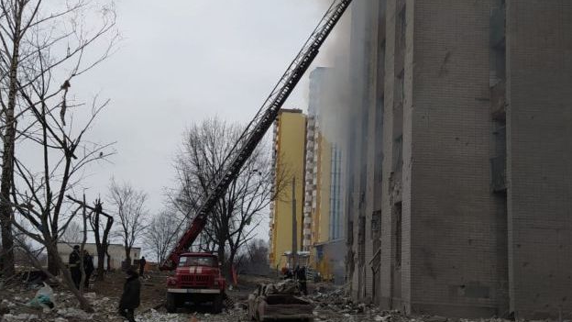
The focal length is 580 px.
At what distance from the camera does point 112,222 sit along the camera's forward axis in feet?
77.4

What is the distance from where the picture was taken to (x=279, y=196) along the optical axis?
131 ft

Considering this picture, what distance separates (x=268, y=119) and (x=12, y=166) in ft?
36.0

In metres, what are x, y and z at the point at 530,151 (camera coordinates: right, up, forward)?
(6.34, 0.24, 15.21)

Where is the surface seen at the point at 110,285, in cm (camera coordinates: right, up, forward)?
(-685, -486, 2279)

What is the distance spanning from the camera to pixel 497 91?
1641cm

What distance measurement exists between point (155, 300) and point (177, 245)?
267 centimetres

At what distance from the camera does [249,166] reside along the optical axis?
118 feet

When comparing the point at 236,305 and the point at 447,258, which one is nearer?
the point at 447,258

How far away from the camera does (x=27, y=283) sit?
1891 cm

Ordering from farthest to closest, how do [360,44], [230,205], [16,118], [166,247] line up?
[166,247] > [230,205] > [360,44] > [16,118]

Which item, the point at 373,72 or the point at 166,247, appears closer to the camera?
the point at 373,72

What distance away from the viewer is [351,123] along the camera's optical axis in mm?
29071

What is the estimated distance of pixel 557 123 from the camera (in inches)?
606

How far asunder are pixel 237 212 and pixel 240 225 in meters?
2.08

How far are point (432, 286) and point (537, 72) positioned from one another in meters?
6.36

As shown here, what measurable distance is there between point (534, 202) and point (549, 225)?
69 cm

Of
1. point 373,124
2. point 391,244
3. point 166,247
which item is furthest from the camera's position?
point 166,247

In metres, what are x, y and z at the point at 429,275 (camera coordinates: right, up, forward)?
(3.94, -3.15, 16.08)

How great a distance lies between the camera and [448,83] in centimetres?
1695

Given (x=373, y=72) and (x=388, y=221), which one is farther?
(x=373, y=72)

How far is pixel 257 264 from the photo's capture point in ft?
242

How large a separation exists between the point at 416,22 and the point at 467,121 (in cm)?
333
